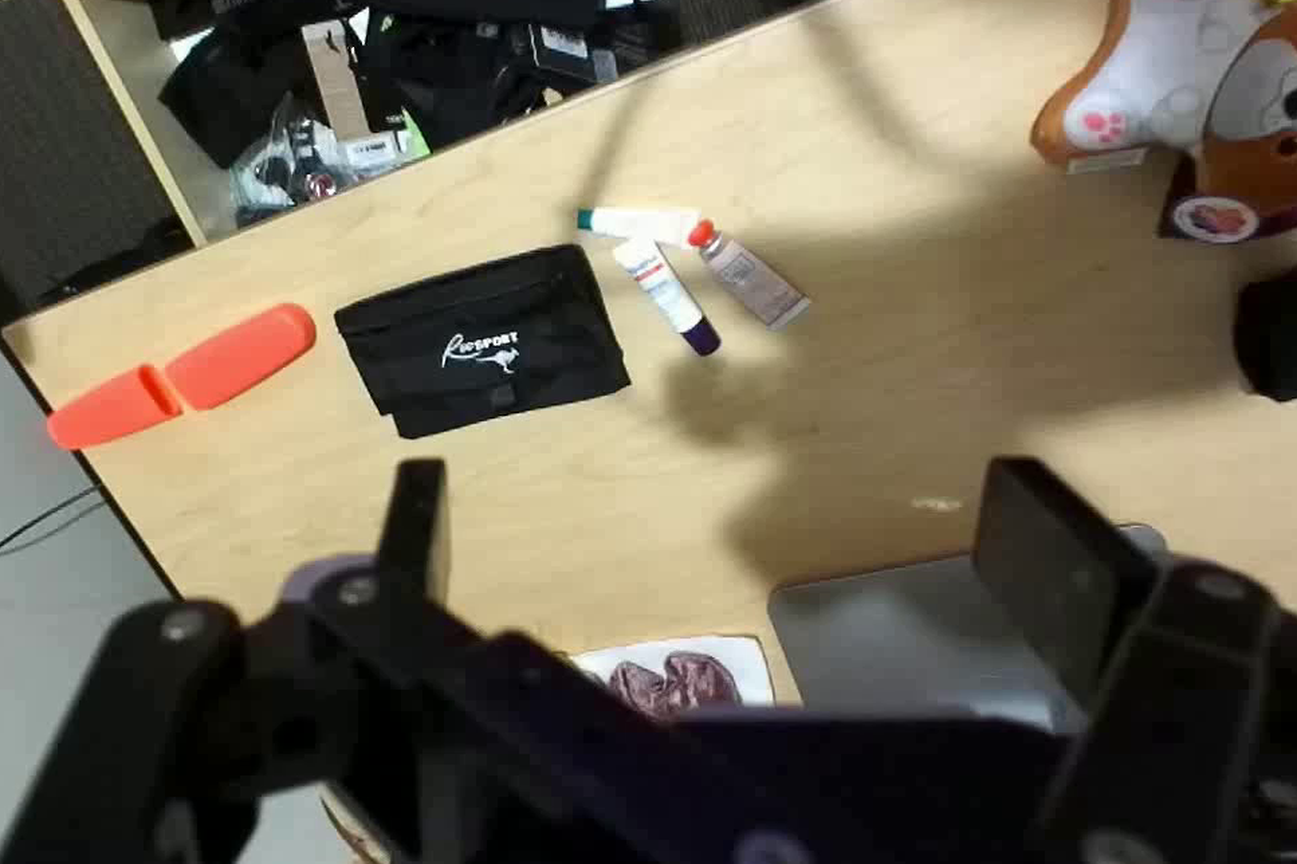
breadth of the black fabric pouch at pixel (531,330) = 9.9 cm
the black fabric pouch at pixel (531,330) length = 16.6 cm
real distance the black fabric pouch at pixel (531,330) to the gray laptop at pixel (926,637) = 33.2 cm
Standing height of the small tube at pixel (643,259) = 1.5 cm
